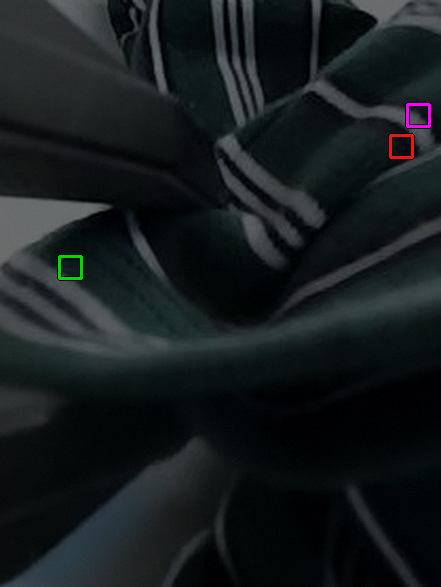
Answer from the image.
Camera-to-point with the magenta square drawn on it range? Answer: 8.4 cm.
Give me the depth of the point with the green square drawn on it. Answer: 8.5 cm.
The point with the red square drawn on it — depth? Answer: 8.3 cm.
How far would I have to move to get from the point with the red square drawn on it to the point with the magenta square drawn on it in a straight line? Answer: 0.5 cm.
